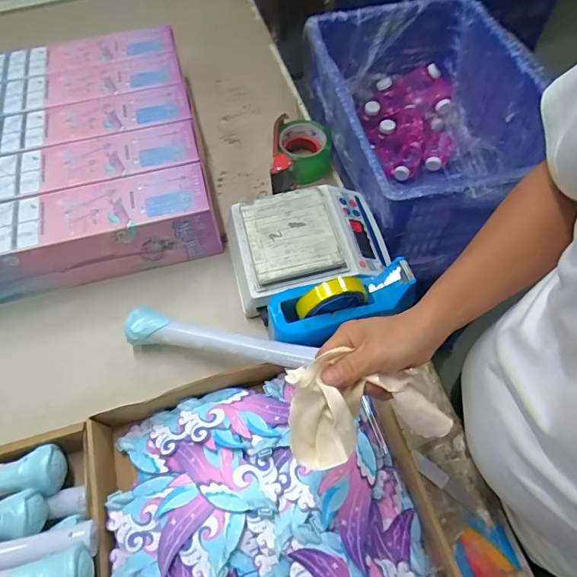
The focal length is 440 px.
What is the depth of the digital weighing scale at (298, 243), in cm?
67.0
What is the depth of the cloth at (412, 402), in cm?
41.4
